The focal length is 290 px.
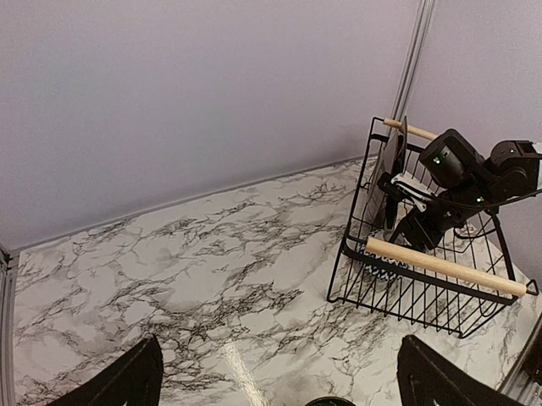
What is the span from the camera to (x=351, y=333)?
43.6cm

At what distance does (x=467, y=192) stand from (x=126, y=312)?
0.569 metres

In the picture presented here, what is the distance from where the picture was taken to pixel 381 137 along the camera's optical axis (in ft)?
2.191

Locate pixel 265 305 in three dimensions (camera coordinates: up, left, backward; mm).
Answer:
(-165, 18, -468)

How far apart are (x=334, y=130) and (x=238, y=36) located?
1.291 feet

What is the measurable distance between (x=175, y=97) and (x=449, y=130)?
0.486 m

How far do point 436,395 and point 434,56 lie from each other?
0.912m

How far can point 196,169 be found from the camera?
0.637 metres

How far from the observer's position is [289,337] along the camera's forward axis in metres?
0.425

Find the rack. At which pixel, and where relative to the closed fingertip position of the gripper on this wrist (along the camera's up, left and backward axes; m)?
(440,266), offset (-0.018, -0.200, -0.212)

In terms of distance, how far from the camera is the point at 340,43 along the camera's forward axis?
0.610 metres

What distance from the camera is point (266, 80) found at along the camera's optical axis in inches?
23.17

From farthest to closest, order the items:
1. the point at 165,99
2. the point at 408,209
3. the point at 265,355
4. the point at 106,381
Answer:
the point at 408,209, the point at 165,99, the point at 265,355, the point at 106,381

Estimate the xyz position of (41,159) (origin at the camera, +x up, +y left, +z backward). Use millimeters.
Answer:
(97, 459, -425)

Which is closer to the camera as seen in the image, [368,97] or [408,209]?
[408,209]

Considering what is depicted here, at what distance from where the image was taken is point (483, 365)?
378 millimetres

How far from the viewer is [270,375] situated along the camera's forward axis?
373mm

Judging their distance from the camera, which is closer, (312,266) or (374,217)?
(312,266)
